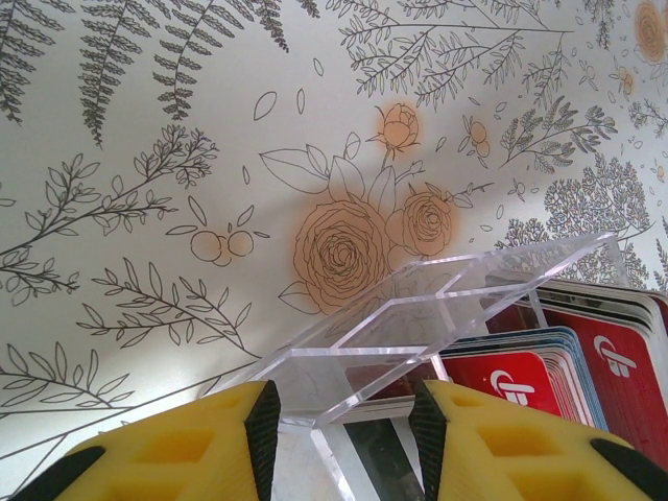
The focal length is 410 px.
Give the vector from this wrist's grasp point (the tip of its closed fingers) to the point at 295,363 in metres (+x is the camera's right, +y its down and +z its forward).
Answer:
(-0.014, 0.000, 0.029)

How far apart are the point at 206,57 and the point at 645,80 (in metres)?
0.285

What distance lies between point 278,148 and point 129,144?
44 mm

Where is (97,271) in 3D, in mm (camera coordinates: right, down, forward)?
(-64, 6, 108)

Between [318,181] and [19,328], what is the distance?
0.094 m

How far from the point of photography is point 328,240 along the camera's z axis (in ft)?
0.469

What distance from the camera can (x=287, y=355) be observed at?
0.427 feet

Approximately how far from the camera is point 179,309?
118mm

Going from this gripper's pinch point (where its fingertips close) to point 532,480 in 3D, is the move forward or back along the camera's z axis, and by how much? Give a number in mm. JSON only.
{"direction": "back", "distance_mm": 38}

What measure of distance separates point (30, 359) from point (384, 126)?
133 millimetres

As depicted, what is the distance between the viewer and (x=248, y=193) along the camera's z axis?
0.129m

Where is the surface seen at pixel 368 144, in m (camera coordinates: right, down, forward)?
(0.012, -0.040, 0.153)

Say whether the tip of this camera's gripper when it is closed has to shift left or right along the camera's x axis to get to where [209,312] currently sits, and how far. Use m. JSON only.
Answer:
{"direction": "left", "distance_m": 0.040}

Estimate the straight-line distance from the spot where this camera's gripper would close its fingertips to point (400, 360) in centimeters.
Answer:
1.7

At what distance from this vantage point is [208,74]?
0.408ft

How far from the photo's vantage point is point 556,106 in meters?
0.214

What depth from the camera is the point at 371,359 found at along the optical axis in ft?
0.347

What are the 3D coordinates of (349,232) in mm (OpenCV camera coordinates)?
(4, -7, 147)

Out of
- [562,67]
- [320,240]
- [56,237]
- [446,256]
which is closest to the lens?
[56,237]

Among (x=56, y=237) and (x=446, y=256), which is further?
(x=446, y=256)

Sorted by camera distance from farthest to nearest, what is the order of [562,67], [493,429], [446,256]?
[562,67]
[446,256]
[493,429]

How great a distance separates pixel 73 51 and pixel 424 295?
4.81 inches

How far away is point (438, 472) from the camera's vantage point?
0.073 meters

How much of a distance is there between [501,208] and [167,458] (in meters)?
0.169

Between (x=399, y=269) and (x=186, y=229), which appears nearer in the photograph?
(x=186, y=229)

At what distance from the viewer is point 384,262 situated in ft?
0.507
